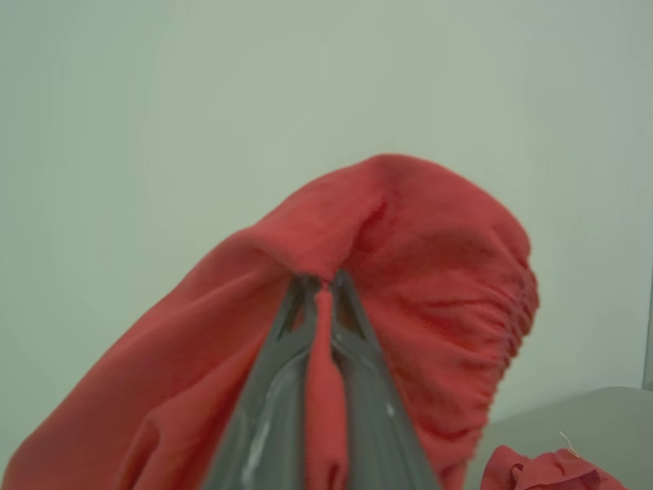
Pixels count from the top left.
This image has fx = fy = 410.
### For the spot at pixel column 646, row 145 and the spot at pixel column 375, row 24, which is farther from the camera? Format: JSON
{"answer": "spot at pixel column 646, row 145"}

### Between the spot at pixel column 643, row 344 and the spot at pixel column 38, row 189, what's the distance, in metres? Format: JSON
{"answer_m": 1.349}

### how about the spot at pixel column 244, row 184, is it farther than 0.2 m from the camera
Format: JSON
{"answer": true}

### What's the distance from my viewpoint to the spot at pixel column 38, row 189, in metres? Format: JSON
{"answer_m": 0.450}

### Tell me the distance from the viewpoint to the spot at pixel column 496, row 89. In metres, please. Format: JSON
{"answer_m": 0.789}

